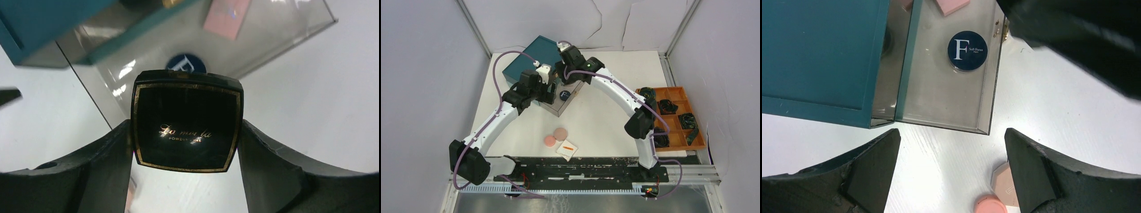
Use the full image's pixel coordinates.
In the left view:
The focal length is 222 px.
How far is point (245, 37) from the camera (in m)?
0.348
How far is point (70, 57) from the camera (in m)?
0.255
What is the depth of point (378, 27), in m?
0.341
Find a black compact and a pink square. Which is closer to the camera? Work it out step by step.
Black compact: at (187, 114), depth ~ 12.5 cm
Pink square: at (227, 17), depth ~ 33.0 cm
Depths: 12.5 < 33.0
Closer to the camera: black compact
